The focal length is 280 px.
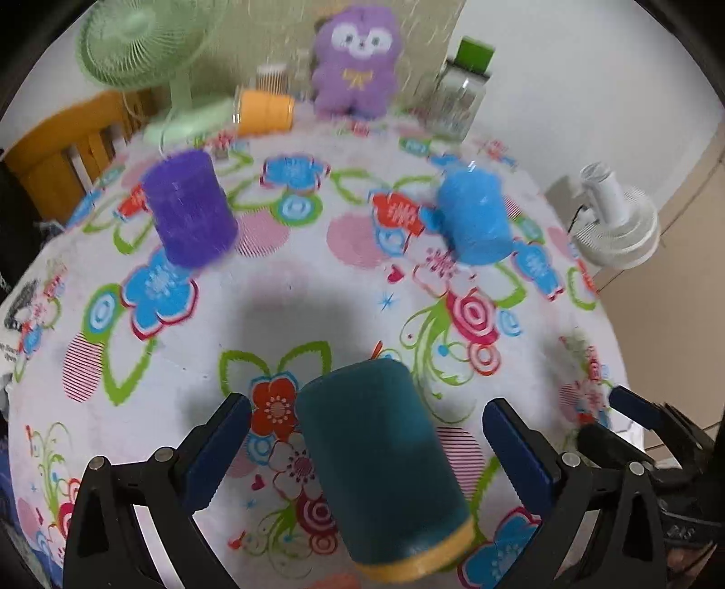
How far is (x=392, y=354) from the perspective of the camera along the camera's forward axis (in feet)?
0.62

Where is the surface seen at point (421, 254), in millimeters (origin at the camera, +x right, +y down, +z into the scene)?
(49, -53, 235)

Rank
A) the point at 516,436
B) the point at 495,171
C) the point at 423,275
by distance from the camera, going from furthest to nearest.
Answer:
the point at 495,171, the point at 423,275, the point at 516,436

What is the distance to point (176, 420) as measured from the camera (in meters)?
0.14

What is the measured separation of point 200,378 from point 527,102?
72.9 cm

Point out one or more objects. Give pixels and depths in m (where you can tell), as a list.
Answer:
- purple cup [187,209]: 0.144 m
- teal cup [384,457]: 0.102 m
- purple plush [355,61]
- blue cup [476,212]: 0.206 m

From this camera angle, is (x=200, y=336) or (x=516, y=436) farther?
(x=200, y=336)

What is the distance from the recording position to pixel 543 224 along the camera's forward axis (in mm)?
315

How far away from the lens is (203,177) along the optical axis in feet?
0.46

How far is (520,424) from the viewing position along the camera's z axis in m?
0.09

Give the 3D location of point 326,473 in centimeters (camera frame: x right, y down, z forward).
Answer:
(-1.7, 6.8, 10.7)

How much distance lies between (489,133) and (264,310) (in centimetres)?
56.8

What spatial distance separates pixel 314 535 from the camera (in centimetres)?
12.5

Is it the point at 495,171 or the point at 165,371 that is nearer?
the point at 165,371

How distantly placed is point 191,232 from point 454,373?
209mm

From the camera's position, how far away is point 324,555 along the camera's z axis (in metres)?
0.12

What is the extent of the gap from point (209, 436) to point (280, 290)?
133 millimetres

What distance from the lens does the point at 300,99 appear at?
14.80 inches
